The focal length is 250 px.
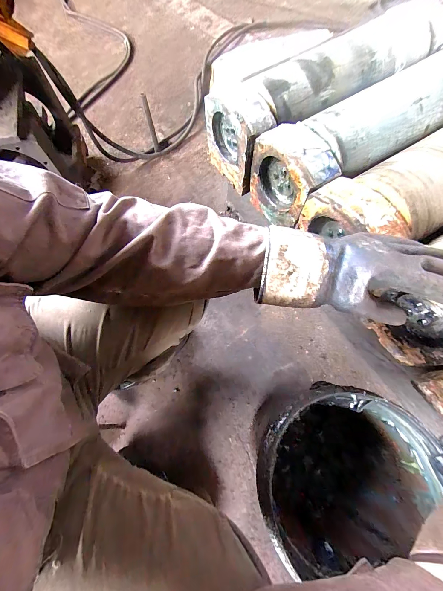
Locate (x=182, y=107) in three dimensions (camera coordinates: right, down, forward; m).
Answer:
(-0.184, -0.843, 1.087)

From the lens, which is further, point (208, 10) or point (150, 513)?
point (208, 10)

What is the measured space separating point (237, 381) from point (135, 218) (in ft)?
2.029

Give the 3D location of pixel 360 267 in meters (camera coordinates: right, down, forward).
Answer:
(0.161, -0.033, 0.311)

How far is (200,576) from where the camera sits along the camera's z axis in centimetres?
26.0

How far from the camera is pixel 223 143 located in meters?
0.570

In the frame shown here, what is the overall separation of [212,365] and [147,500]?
18.64 inches

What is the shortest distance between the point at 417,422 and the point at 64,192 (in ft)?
1.989

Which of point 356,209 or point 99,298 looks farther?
point 356,209

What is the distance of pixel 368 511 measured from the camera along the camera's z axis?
576mm

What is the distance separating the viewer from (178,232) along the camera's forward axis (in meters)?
0.296

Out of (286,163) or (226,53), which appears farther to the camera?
(226,53)

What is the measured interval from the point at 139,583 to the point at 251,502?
0.512 meters

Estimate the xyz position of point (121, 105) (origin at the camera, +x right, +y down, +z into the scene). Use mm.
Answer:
(-434, -808, 1009)

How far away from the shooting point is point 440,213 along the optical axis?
0.422m

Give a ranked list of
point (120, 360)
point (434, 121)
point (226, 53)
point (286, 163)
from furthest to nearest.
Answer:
1. point (226, 53)
2. point (434, 121)
3. point (286, 163)
4. point (120, 360)

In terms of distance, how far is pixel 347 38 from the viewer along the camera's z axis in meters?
0.502

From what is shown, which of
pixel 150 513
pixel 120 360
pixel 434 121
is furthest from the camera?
pixel 434 121

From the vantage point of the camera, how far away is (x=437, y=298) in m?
0.321

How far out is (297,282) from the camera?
0.321 meters

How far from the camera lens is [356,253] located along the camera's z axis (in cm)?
32.1

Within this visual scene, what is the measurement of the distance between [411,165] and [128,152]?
0.936 meters

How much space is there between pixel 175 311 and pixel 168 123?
1073mm
